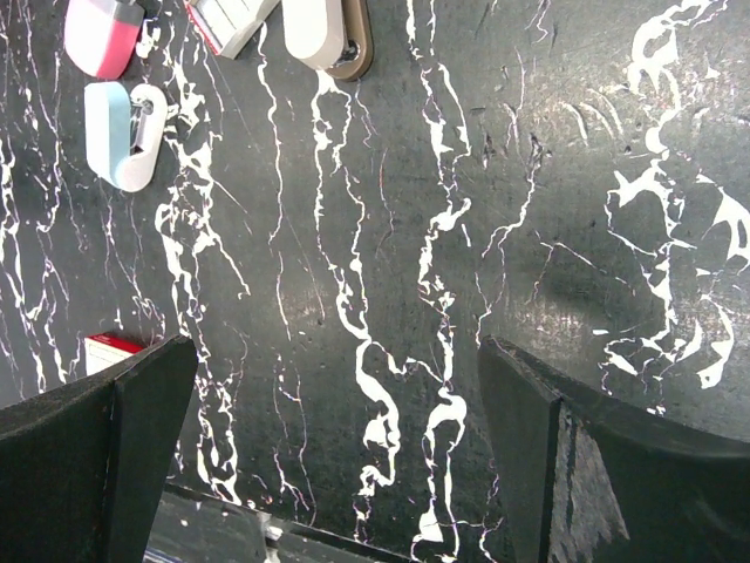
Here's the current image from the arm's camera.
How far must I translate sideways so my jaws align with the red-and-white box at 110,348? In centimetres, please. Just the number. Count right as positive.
-17.5
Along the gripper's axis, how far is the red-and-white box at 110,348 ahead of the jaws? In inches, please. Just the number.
4.9
